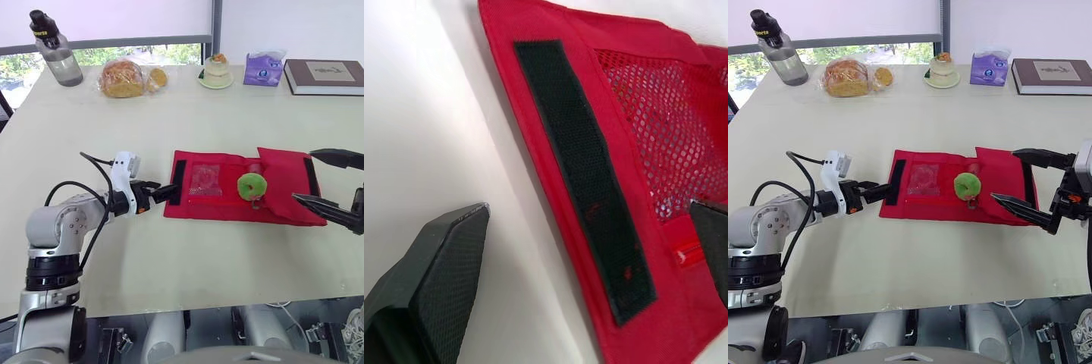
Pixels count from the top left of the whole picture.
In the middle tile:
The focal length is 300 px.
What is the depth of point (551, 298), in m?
0.099
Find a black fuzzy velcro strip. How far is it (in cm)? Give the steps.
Location: (585, 182)
Edge pixels: (540, 42), (640, 310)
Apparent size = sqrt((640 - 540)^2 + (310 - 42)^2) = 286 px
Real size: about 10.9 cm
Distance = focal length * real size / apparent size = 300 * 10.9 / 286 = 11.4 cm
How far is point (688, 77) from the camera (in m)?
0.178
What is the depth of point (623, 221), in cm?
11.2
